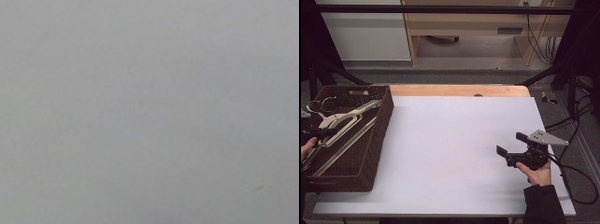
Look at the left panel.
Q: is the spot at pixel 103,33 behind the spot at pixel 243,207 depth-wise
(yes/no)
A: yes
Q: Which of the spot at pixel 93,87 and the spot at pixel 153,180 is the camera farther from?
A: the spot at pixel 93,87
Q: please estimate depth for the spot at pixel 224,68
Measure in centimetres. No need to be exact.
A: 33 cm
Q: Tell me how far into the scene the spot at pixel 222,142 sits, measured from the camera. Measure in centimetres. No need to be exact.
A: 28 cm
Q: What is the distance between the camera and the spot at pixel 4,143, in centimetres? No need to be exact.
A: 29 cm
